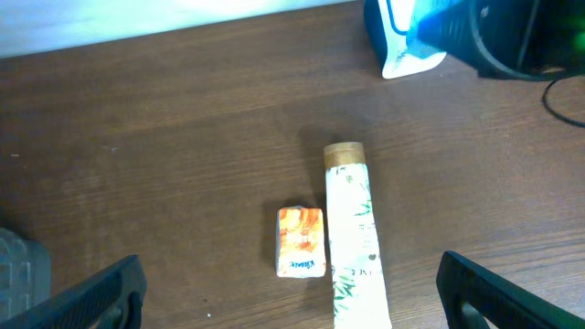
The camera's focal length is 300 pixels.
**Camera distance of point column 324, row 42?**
0.435 metres

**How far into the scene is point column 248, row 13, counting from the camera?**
0.440 metres

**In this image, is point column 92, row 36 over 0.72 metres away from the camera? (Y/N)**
N

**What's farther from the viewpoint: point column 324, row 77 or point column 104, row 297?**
point column 324, row 77

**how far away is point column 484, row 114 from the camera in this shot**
0.409 metres

